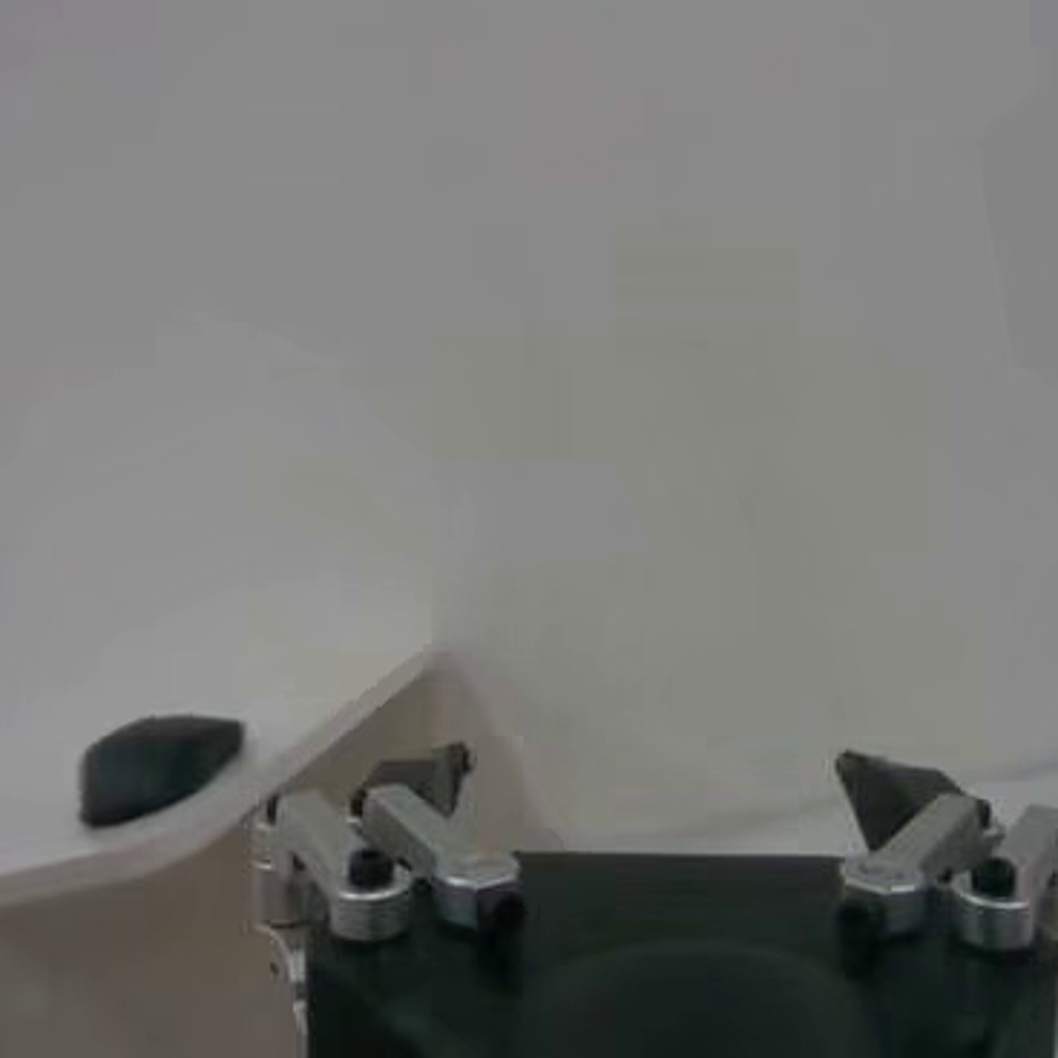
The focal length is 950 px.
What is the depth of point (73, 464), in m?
0.772
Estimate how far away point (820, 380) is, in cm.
65.9
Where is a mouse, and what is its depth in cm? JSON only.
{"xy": [159, 757], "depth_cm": 48.0}
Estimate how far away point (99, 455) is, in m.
0.766
